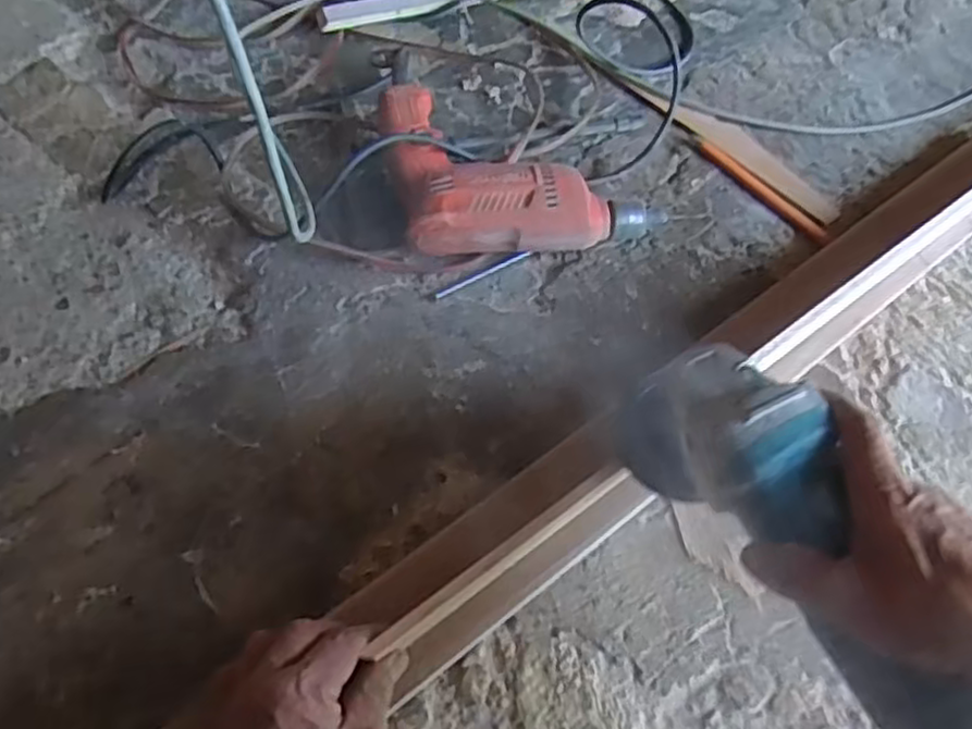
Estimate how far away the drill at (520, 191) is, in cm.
67.2
